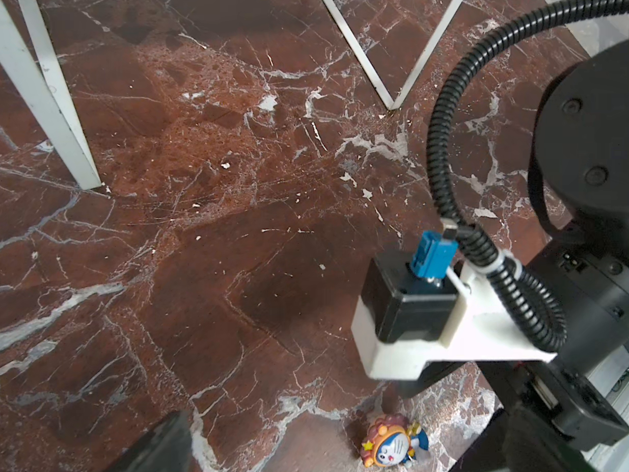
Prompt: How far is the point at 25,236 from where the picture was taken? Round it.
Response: About 10 in.

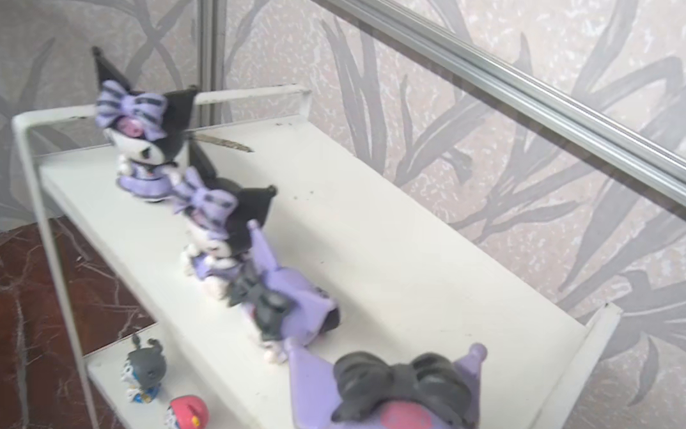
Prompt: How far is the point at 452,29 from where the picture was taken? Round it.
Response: About 21 in.

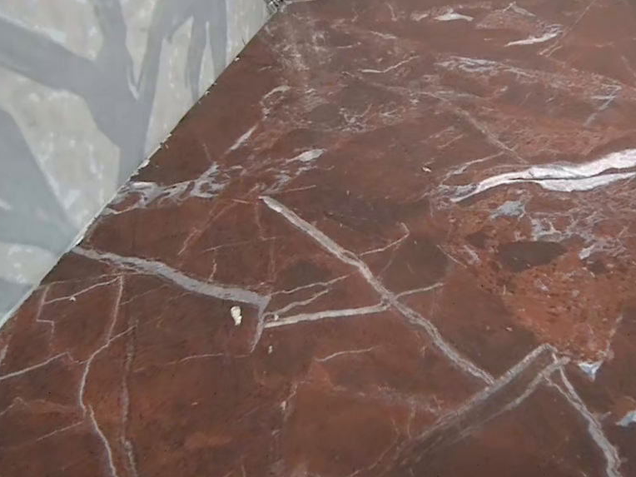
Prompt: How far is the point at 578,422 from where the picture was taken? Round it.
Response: About 7 in.

